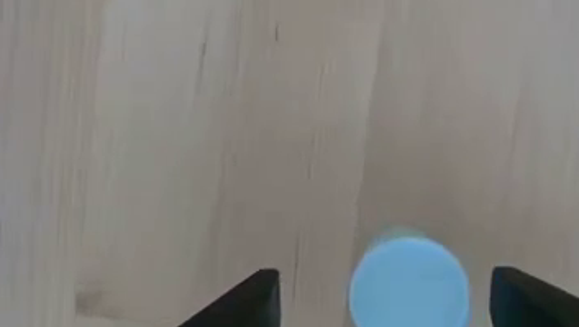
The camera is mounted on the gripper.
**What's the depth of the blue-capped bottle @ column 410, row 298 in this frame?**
109 mm

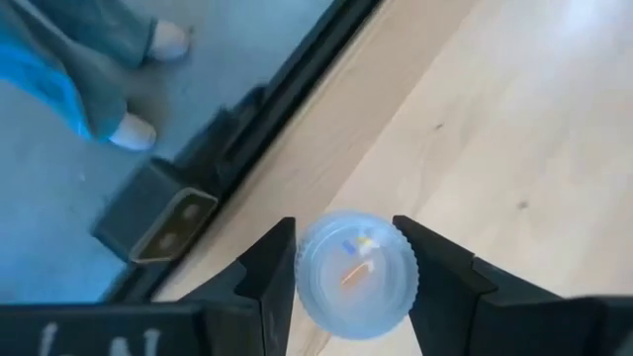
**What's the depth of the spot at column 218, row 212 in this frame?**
202 mm

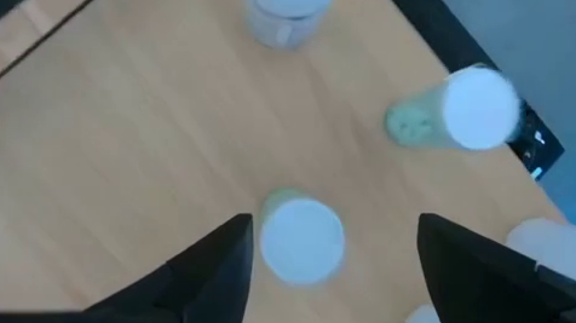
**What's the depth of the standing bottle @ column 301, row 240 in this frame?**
119 mm

